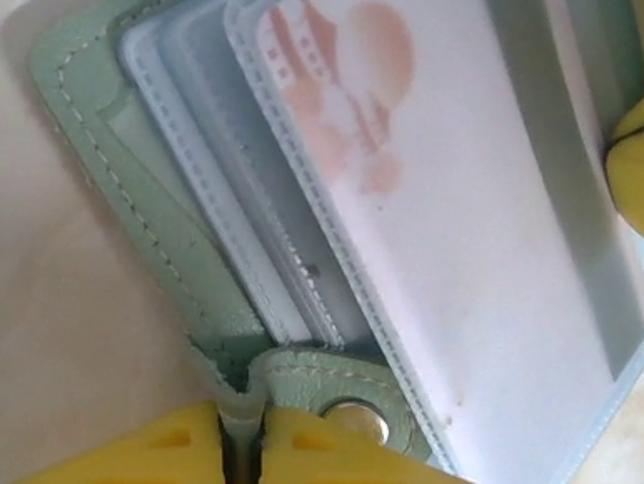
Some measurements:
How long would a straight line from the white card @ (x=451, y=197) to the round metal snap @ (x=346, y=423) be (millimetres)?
Approx. 32 millimetres.

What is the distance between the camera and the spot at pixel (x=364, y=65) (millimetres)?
Approx. 76 millimetres.

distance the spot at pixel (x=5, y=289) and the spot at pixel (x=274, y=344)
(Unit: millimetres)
Approx. 36 millimetres.

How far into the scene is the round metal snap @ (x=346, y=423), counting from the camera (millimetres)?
Approx. 88 millimetres.

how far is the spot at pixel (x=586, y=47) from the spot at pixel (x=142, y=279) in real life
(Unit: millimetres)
Approx. 76 millimetres.

